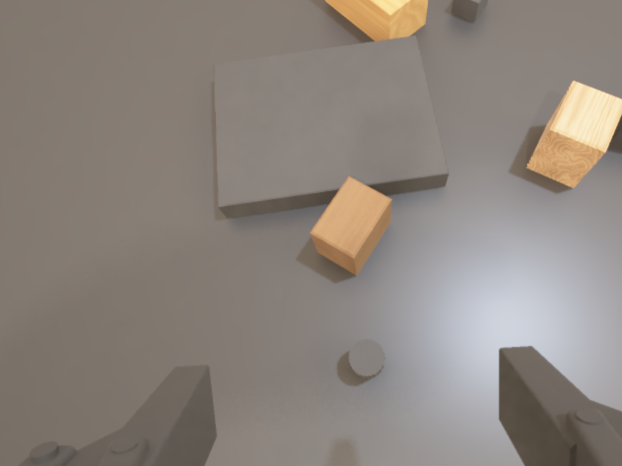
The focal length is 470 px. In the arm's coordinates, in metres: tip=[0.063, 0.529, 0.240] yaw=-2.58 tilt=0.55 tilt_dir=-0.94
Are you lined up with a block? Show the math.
Block: at (352, 225)
Going straight down, the gripper lands at: (369, 399)
Error right in the picture ≈ -0.003 m
Error up in the picture ≈ 0.095 m
Picture right, in the arm's axes = (cos(yaw), sin(yaw)) = (cos(-2.58), sin(-2.58)) = (-0.846, -0.533)
Picture up, in the arm's axes = (-sin(yaw), cos(yaw)) = (0.533, -0.846)
Move = error right × picture right + error up × picture up = -0.003 × (-0.846, -0.533) + 0.095 × (0.533, -0.846) = (0.053, -0.079) m
Target = tip + move = (0.063, 0.529) + (0.053, -0.079) = (0.116, 0.450) m
Distance to move = √(0.053² + (-0.079)²) = 0.095 m
Lined up (within 0.02 m)? 0.095 ≥ 0.02, so no
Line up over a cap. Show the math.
Cap: at (367, 359)
Going straight down, the gripper lands at: (369, 399)
Error right in the picture ≈ 0.001 m
Error up in the picture ≈ 0.021 m
Picture right, in the arm's axes = (cos(yaw), sin(yaw)) = (cos(-2.58), sin(-2.58)) = (-0.846, -0.533)
Picture up, in the arm's axes = (-sin(yaw), cos(yaw)) = (0.533, -0.846)
Move = error right × picture right + error up × picture up = 0.001 × (-0.846, -0.533) + 0.021 × (0.533, -0.846) = (0.010, -0.018) m
Target = tip + move = (0.063, 0.529) + (0.010, -0.018) = (0.073, 0.511) m
Distance to move = √(0.010² + (-0.018)²) = 0.021 m
Already lined up (within 0.02 m)? 0.021 ≥ 0.02, so no
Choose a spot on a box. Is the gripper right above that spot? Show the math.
Box: at (324, 126)
Going straight down, the gripper lands at: (369, 399)
Error right in the picture ≈ -0.018 m
Error up in the picture ≈ 0.178 m
Picture right, in the arm's axes = (cos(yaw), sin(yaw)) = (cos(-2.58), sin(-2.58)) = (-0.846, -0.533)
Picture up, in the arm's axes = (-sin(yaw), cos(yaw)) = (0.533, -0.846)
Move = error right × picture right + error up × picture up = -0.018 × (-0.846, -0.533) + 0.178 × (0.533, -0.846) = (0.110, -0.141) m
Target = tip + move = (0.063, 0.529) + (0.110, -0.141) = (0.173, 0.388) m
Distance to move = √(0.110² + (-0.141)²) = 0.179 m
Lined up (within 0.02 m)? 0.179 ≥ 0.02, so no
